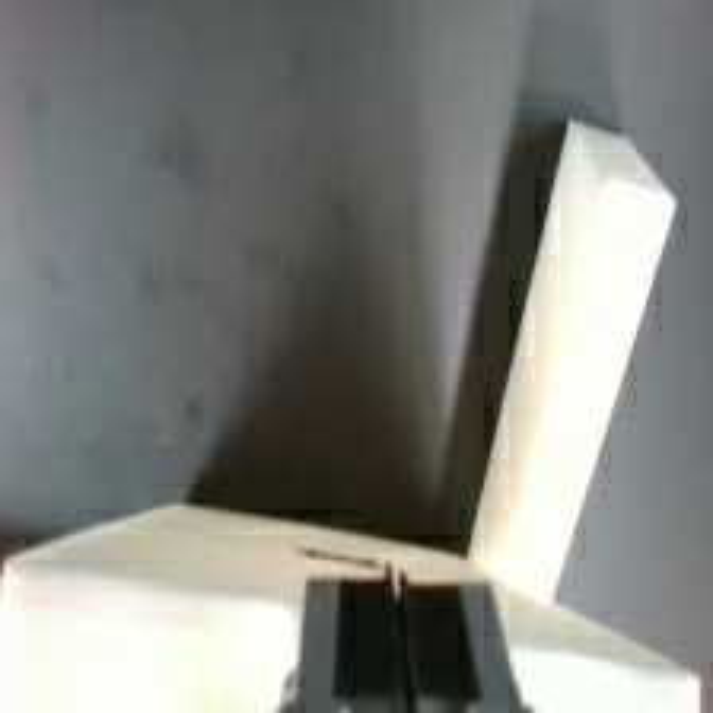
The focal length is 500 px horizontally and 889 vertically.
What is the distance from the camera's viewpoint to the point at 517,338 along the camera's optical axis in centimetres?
19.0

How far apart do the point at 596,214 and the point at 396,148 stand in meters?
0.062

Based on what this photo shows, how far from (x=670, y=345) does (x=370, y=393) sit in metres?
0.116

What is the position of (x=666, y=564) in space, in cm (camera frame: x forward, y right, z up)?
(23.1, 14.0, -5.5)

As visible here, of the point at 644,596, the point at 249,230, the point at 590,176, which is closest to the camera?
the point at 590,176

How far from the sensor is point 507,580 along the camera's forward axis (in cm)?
18.9

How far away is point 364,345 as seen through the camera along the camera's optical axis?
188 mm

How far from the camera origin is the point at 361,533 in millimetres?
217

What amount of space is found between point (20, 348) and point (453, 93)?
16.1 cm

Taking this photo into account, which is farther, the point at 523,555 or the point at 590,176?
the point at 523,555

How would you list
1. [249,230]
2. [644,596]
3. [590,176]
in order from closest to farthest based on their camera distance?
[590,176] < [249,230] < [644,596]

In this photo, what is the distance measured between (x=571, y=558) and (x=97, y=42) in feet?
0.710

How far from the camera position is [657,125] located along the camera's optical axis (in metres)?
0.167

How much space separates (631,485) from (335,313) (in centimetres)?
13.5

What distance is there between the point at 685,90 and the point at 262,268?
0.145 m

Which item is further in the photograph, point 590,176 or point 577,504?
point 577,504

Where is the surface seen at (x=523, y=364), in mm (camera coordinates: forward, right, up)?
(185, 60, -3)

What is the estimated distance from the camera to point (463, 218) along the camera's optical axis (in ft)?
0.571

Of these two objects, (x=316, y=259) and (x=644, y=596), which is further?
(x=644, y=596)

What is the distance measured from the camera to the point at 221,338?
0.185m

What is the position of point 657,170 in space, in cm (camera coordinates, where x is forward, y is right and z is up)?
(17.2, 10.1, 3.5)

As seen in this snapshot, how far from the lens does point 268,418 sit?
19.7 centimetres

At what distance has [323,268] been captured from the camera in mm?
178
